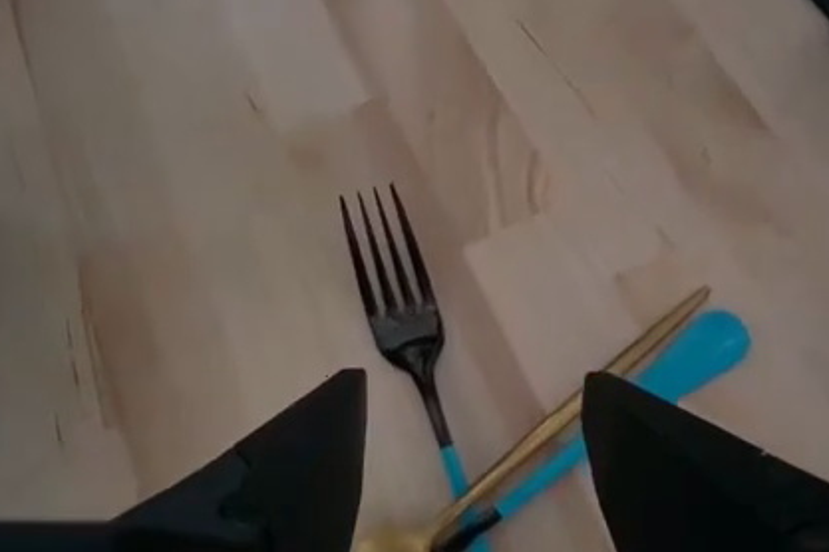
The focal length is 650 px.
How far is the gold fork at (505, 465) displaced sideways from the gripper fingers? Right by 1.5cm.
How far forward, along the gripper's axis, is the dark fork at (400, 310) from the tips of the jaws? 11.8cm.
With 10cm more along my pointing direction, would I still be short of the gold fork at (505, 465)? (yes/no) No.
Is the arm lined up on the dark fork at (400, 310), give or take 5cm? (yes/no) Yes.
need the TCP aimed at the gold fork at (505, 465), camera frame up or down? Down.
